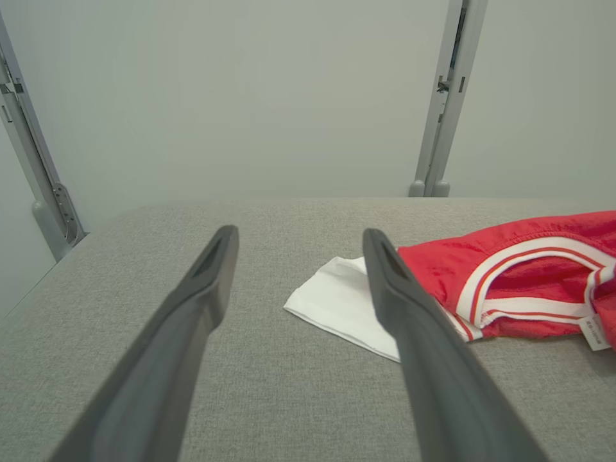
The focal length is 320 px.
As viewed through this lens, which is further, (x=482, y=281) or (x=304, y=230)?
(x=304, y=230)

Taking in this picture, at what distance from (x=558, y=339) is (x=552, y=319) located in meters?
0.017

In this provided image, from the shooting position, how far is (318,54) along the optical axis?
0.678 metres

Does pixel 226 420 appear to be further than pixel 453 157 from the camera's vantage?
No

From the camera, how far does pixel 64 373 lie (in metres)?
0.228

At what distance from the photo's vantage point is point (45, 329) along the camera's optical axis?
265 mm

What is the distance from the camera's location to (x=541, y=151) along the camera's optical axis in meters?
0.826

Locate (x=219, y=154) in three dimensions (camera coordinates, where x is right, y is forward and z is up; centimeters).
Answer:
(-22.7, 78.4, 19.6)

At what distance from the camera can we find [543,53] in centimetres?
69.9

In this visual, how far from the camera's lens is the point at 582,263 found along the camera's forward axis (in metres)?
0.277

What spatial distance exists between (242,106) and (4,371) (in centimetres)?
64.9

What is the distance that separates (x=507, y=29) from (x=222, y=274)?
34.32 inches

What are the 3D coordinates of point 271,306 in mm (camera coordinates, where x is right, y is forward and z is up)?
(-33, 282, -68)

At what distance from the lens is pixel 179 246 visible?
361 millimetres

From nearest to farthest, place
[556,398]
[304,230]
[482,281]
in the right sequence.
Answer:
[556,398], [482,281], [304,230]

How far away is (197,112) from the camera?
72.5 centimetres

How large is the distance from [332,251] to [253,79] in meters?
0.527

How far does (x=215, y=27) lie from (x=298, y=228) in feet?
1.720

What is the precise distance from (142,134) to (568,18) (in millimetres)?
1003

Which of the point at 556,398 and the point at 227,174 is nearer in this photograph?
the point at 556,398

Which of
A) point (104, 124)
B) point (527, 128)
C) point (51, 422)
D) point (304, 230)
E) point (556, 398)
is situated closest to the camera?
point (51, 422)

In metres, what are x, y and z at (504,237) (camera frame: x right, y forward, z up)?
(0.177, 0.290, -0.005)

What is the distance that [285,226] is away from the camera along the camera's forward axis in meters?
0.397
